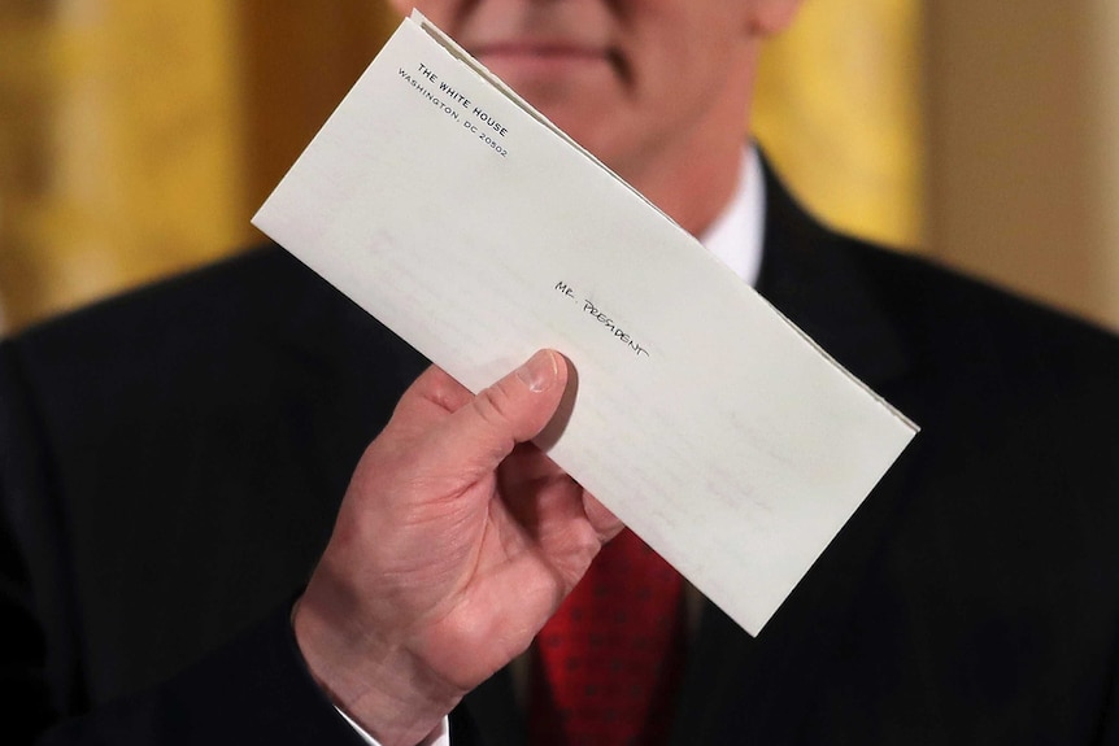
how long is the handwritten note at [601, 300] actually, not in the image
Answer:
approx. 238 mm
